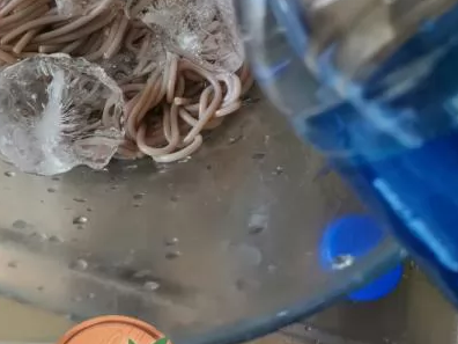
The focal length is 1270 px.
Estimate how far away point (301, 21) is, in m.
0.449
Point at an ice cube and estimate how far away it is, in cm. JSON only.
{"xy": [53, 114], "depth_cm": 55.9}
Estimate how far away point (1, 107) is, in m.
0.559
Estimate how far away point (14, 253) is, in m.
0.522
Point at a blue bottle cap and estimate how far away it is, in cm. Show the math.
Pixel: (356, 247)
Endpoints: (334, 220), (388, 294)
Span in pixels = √((388 − 334)² + (294 − 220)²) = 92 px
Physical span ≈ 3.5 cm
Depth = focal length × physical span / span in pixels = 1270 × 3.5 / 92 = 48.3 cm
